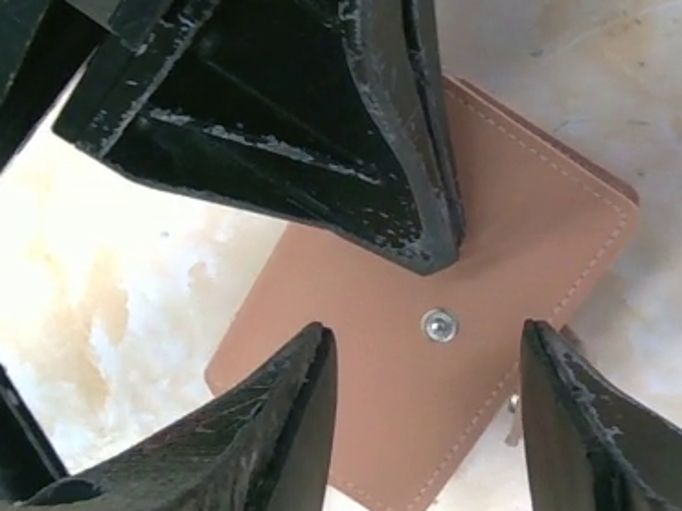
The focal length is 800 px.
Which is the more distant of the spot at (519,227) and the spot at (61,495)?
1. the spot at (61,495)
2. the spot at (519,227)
2.

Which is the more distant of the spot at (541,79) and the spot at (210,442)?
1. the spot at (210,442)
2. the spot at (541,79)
2.

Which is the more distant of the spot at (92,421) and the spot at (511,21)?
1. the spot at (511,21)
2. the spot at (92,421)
2.

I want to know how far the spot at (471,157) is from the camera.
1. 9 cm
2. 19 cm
2.

